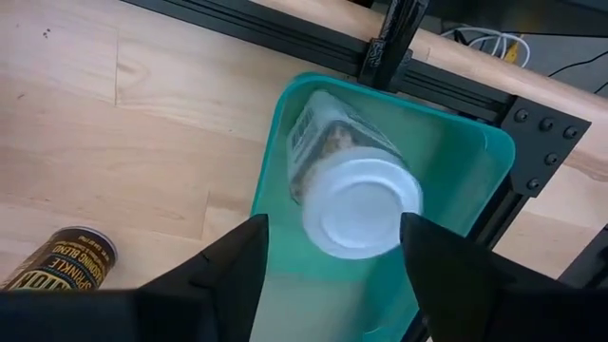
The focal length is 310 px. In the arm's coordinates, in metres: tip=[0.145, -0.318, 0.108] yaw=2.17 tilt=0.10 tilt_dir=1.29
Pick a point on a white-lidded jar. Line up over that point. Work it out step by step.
White-lidded jar: pixel (356, 205)
Going straight down, the gripper lands at: (333, 214)
Gap right in the picture ≈ 0.009 m
Gap up in the picture ≈ 0.002 m
Picture right, in the arm's axes = (cos(yaw), sin(yaw)) = (cos(2.17), sin(2.17)) = (-0.564, 0.826)
Picture up, in the arm's axes = (-sin(yaw), cos(yaw)) = (-0.826, -0.564)
Move = gap right × picture right + gap up × picture up = 0.009 × (-0.564, 0.826) + 0.002 × (-0.826, -0.564) = (-0.007, 0.006) m
Goal = tip + move = (0.145, -0.318) + (-0.007, 0.006) = (0.138, -0.312) m
Distance to move = √((-0.007)² + 0.006²) = 0.009 m
Already lined up (within 0.02 m)? 0.009 < 0.02, so yes
